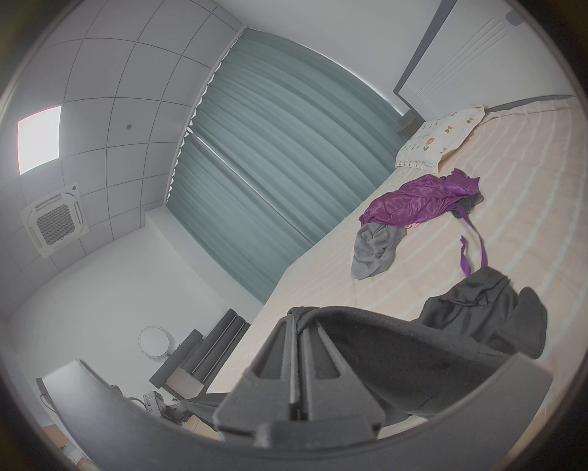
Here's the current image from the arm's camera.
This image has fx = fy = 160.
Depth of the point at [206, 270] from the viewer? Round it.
The depth is 250 cm.
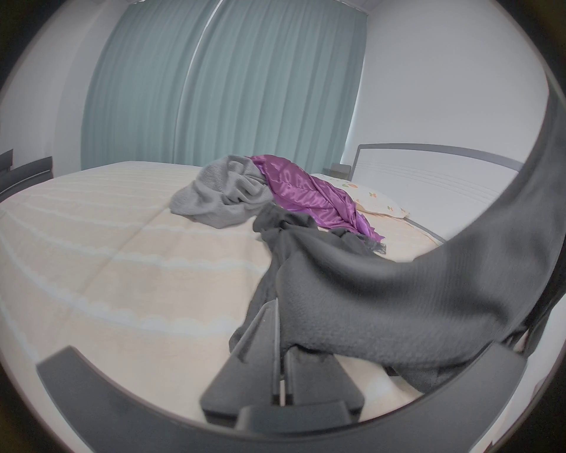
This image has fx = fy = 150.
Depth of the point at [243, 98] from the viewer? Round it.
The depth is 112 cm.
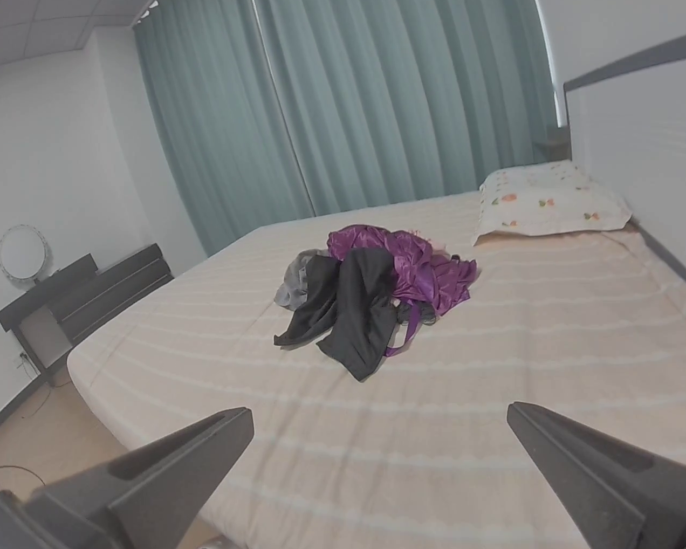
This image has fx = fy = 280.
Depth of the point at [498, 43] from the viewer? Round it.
The depth is 108 cm.
